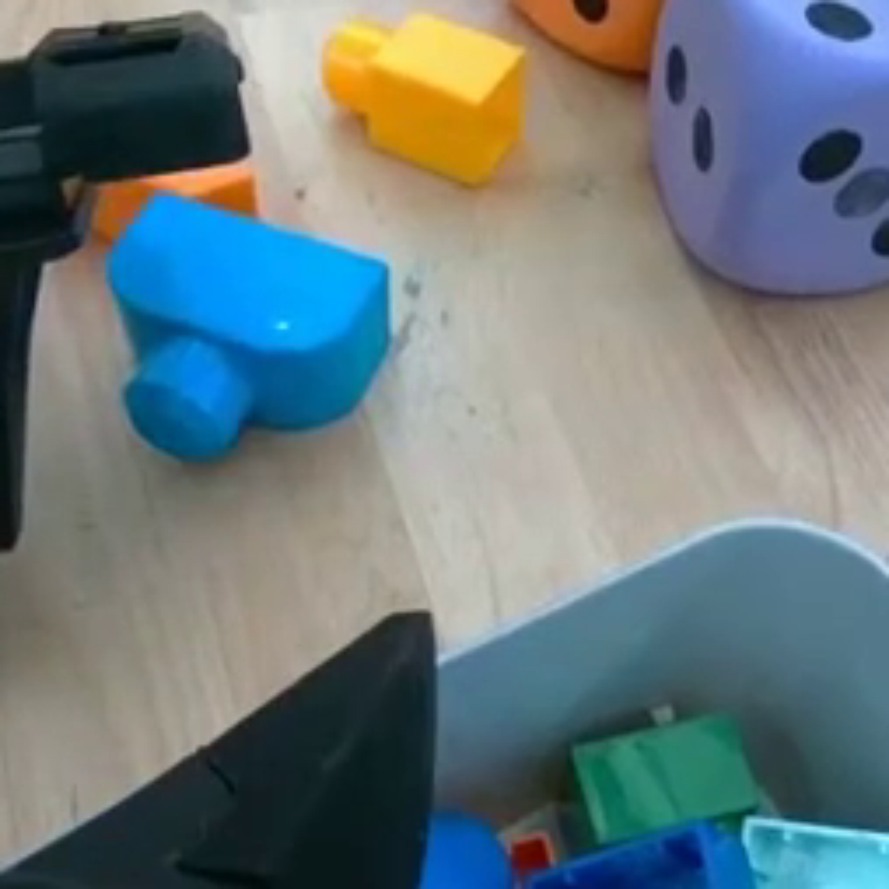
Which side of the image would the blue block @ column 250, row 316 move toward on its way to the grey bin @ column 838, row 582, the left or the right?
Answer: right
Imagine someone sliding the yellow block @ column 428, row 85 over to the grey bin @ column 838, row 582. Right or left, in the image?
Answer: right
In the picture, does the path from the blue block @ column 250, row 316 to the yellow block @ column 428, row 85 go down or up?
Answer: up
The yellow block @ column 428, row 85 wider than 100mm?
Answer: no
